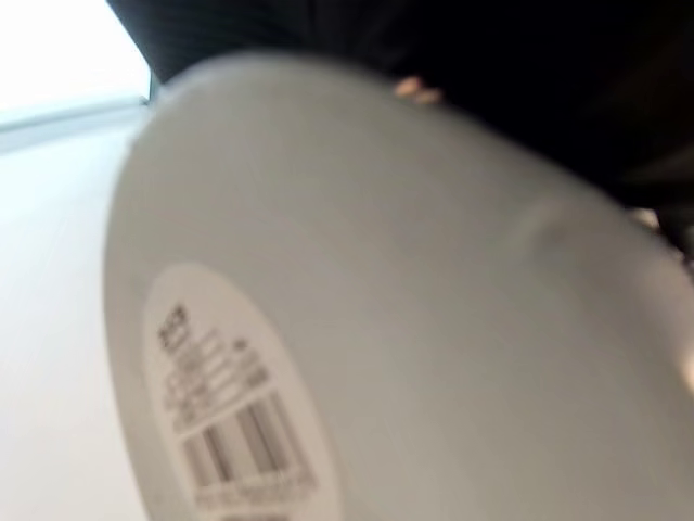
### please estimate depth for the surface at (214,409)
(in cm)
approx. 8 cm

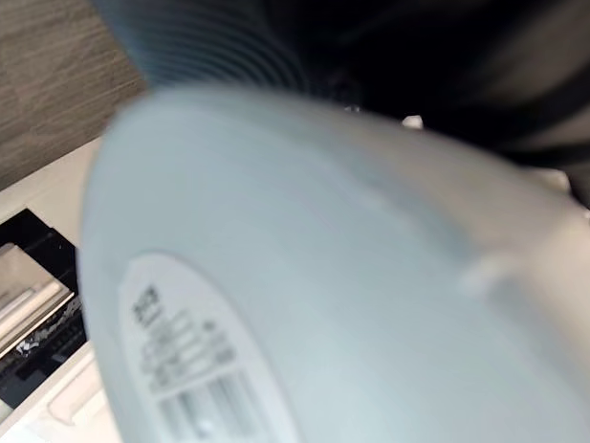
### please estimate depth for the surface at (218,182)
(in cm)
approx. 6 cm

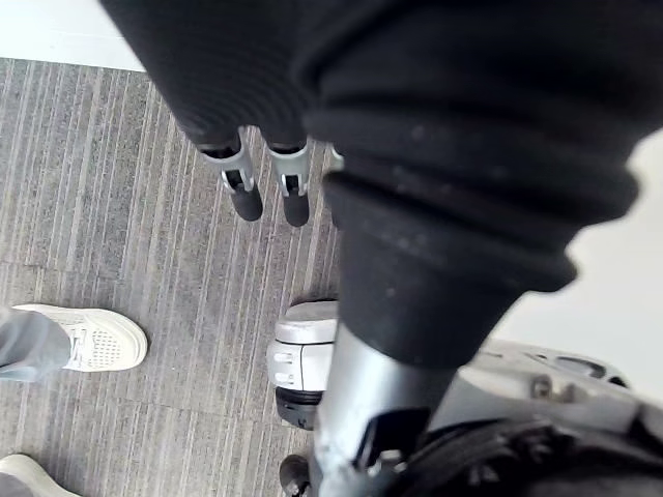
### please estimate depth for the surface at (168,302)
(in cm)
approx. 53 cm

